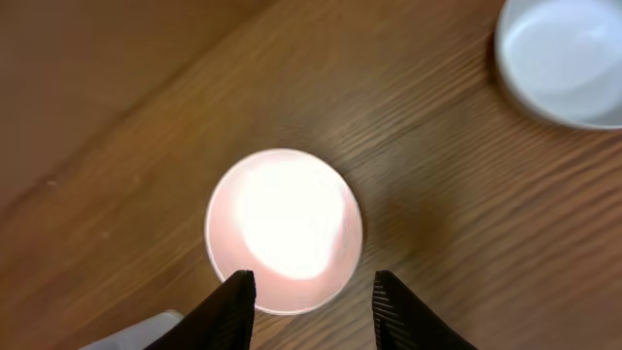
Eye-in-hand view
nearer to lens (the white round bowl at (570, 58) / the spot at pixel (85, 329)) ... The white round bowl at (570, 58)
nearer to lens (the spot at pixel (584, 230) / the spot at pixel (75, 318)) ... The spot at pixel (584, 230)
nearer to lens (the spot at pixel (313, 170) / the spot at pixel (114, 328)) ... The spot at pixel (313, 170)
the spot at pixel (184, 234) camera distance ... 30.5 centimeters
